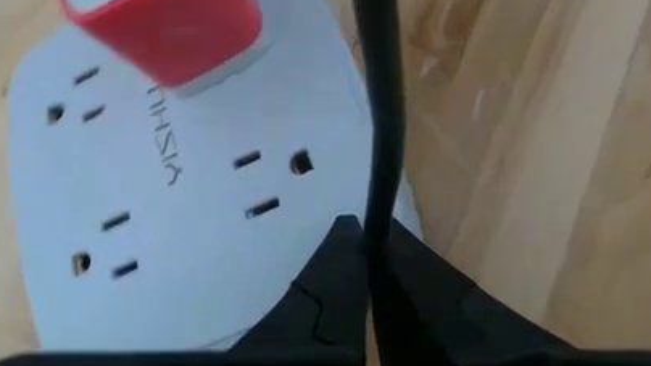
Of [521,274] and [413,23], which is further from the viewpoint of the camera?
[413,23]

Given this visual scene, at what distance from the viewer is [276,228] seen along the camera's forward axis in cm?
13.1

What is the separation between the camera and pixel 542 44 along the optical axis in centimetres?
17.1

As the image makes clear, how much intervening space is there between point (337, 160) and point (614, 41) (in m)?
0.103

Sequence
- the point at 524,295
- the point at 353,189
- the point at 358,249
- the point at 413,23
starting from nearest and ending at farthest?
the point at 358,249, the point at 353,189, the point at 524,295, the point at 413,23

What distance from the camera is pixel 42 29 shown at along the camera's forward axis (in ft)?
0.746

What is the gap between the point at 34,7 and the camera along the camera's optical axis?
0.232m

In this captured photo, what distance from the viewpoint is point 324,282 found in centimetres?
7.5

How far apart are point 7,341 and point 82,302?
79 mm

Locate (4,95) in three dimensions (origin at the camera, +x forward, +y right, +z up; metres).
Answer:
(0.224, -0.142, 0.038)

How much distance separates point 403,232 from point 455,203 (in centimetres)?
7.5

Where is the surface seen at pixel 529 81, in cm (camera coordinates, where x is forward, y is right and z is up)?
(16.9, 6.6, 3.3)

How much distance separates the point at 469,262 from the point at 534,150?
1.59 inches

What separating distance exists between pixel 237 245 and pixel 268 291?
0.55 inches

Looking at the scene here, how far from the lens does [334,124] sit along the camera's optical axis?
0.134 meters

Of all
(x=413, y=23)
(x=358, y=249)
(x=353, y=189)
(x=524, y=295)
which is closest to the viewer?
(x=358, y=249)

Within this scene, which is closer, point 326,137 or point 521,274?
point 326,137

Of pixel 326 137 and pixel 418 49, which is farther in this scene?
pixel 418 49

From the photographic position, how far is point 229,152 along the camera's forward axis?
139 mm

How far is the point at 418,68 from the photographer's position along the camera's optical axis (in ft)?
0.589

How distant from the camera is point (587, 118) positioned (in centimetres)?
16.2

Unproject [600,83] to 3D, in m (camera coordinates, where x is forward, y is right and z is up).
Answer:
(0.163, 0.087, 0.032)

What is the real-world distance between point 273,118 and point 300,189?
0.021 meters
